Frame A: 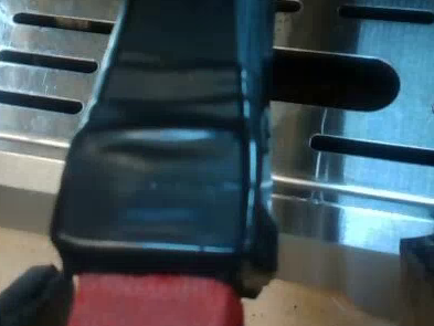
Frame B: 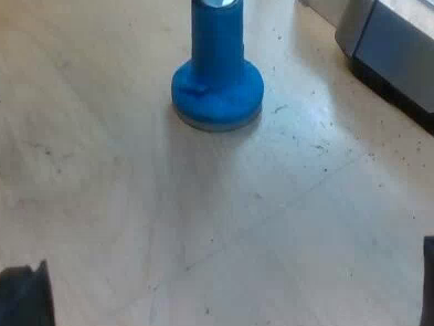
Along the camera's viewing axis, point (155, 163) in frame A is nine centimetres out.
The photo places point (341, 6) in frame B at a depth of forty centimetres.
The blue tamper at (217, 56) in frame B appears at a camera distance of thirty-three centimetres.
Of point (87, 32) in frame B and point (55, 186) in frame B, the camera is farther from point (87, 32) in frame B.
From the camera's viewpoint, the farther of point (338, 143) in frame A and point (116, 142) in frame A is point (338, 143) in frame A.
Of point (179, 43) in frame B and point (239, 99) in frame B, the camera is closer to point (239, 99) in frame B.
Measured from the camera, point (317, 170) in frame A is nineteen centimetres away.
